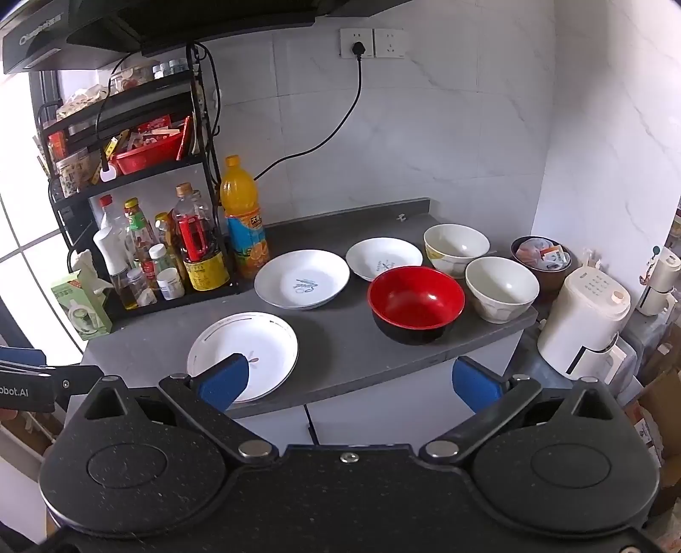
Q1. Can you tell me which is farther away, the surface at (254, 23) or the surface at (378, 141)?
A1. The surface at (378, 141).

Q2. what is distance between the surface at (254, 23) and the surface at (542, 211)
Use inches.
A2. 48.6 in.

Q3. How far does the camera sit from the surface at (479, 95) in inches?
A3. 32.1 in.

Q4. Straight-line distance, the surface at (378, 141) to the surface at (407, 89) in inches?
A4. 7.0 in.

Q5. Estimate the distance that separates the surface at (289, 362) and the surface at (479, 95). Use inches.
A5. 36.8 in.

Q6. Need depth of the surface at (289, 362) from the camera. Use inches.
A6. 20.1 in.

